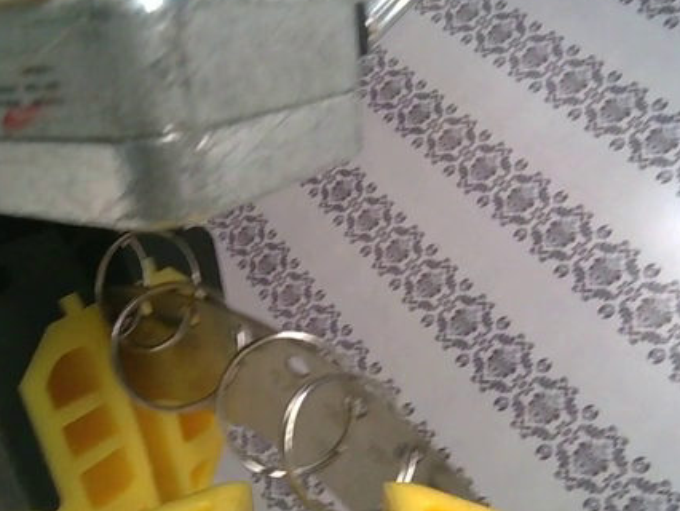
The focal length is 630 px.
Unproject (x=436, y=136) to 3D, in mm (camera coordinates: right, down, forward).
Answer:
(116, -143, 769)

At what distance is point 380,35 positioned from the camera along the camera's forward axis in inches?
33.73

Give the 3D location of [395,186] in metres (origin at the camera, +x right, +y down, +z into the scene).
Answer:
(0.066, -0.084, 0.773)

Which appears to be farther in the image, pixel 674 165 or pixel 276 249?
pixel 276 249

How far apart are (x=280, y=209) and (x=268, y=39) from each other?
0.78 meters

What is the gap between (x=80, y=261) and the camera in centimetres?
12.1

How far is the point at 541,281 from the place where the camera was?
653 mm

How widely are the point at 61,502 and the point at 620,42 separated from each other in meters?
0.75

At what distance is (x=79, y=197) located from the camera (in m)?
0.07

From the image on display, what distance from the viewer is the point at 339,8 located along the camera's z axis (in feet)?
0.26

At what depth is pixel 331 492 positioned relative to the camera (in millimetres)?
109

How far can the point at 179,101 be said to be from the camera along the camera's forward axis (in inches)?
2.37

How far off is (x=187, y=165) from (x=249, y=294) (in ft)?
2.50

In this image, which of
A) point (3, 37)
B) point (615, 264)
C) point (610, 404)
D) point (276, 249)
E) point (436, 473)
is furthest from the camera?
point (276, 249)

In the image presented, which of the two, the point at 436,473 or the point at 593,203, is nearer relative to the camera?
the point at 436,473

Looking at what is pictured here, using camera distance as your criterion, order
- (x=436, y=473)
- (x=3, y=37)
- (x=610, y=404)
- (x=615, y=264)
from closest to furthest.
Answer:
(x=3, y=37) < (x=436, y=473) < (x=610, y=404) < (x=615, y=264)

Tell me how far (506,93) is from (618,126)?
0.13 m

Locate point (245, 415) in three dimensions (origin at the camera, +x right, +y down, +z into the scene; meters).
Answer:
(-0.017, 0.029, 0.111)

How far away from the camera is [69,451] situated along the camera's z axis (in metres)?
0.11

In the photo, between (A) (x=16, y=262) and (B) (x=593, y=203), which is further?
(B) (x=593, y=203)

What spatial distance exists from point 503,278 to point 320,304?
0.22 metres

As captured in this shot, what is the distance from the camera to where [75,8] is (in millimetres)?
58

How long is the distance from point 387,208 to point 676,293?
323 millimetres
